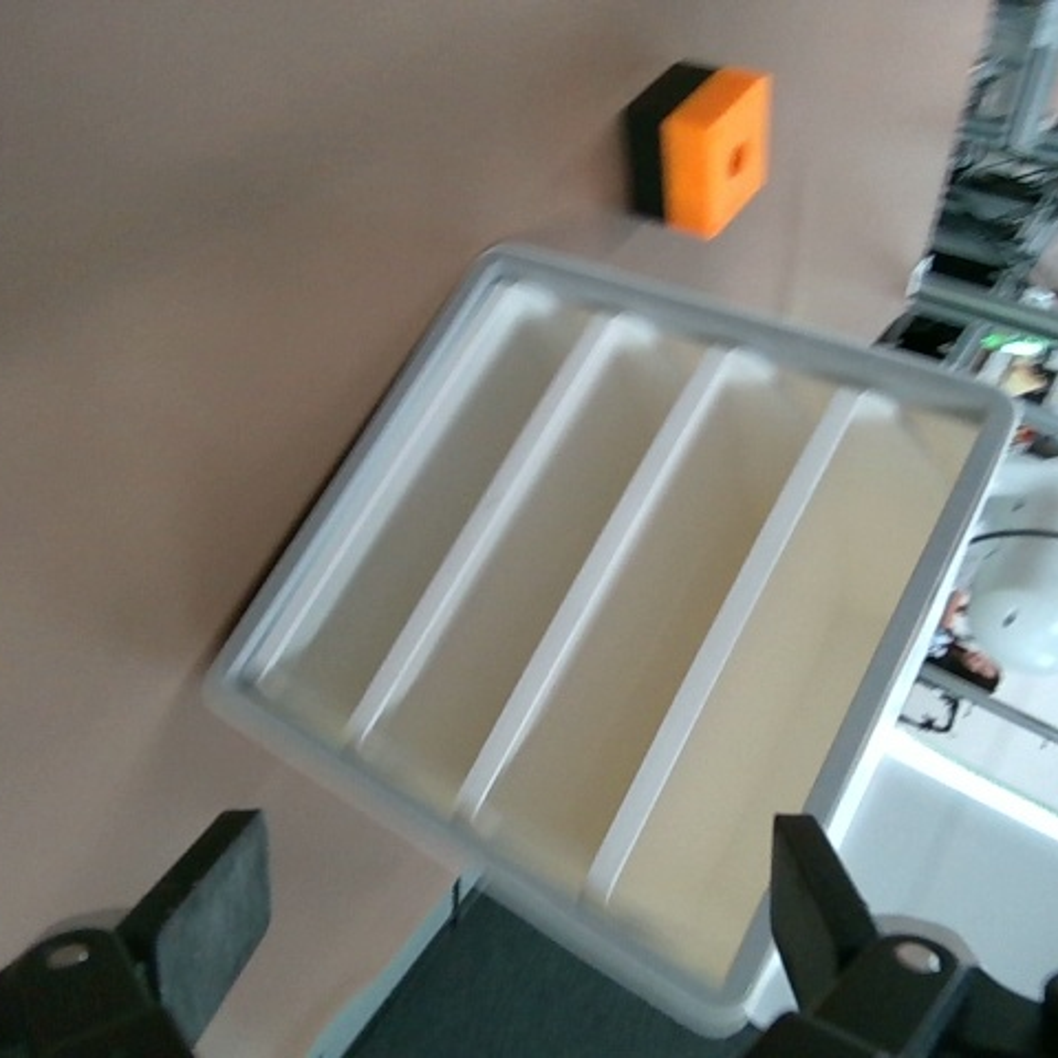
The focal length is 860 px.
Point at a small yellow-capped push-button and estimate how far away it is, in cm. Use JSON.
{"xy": [695, 126], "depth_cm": 51.3}
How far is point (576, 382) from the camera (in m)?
0.436
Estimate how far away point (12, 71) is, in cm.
26.3
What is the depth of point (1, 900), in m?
0.386
